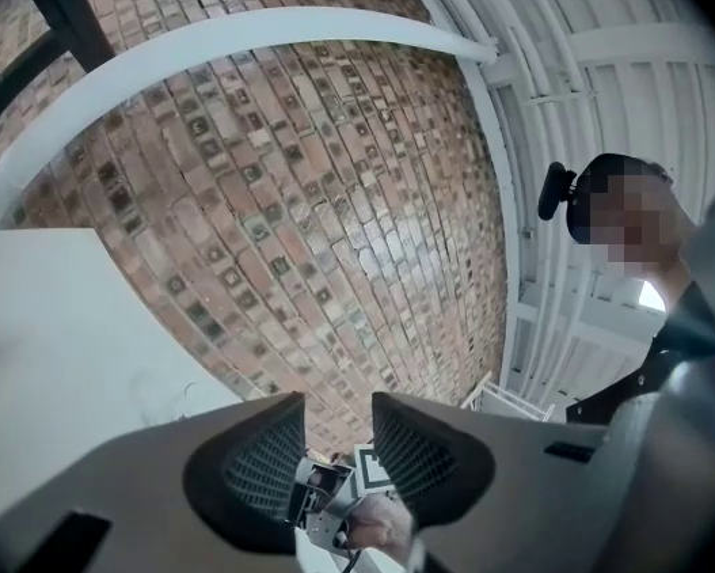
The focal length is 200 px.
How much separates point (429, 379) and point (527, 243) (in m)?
1.732

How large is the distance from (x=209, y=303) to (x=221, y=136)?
0.443m

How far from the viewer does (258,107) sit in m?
0.415

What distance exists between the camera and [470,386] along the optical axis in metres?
1.585

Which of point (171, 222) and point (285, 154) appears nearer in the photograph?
point (171, 222)

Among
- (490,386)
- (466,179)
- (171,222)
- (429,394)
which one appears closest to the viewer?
(171,222)

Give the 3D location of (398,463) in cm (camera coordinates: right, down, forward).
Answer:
(2.0, 8.3, 7.8)

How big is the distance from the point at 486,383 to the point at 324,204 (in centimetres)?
195.4

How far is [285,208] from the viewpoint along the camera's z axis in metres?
0.527

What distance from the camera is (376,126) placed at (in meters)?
0.615

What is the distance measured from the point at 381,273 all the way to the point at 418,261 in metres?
0.201

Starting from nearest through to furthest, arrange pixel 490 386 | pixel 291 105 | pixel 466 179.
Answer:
1. pixel 291 105
2. pixel 466 179
3. pixel 490 386

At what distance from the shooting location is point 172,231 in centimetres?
38.2

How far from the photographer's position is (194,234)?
16.29 inches

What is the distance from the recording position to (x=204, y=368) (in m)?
0.476

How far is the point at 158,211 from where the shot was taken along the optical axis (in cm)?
35.0

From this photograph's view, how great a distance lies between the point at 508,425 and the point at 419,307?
0.907 m

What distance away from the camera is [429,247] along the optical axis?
0.876m

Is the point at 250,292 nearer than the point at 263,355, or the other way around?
the point at 250,292

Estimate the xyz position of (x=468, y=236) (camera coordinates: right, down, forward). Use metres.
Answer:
(0.602, -0.266, 1.031)

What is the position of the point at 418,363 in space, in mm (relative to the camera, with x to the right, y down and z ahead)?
(327, 406, 1037)

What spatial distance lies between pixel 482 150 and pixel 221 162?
130.1 centimetres

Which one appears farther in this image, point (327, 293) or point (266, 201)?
point (327, 293)
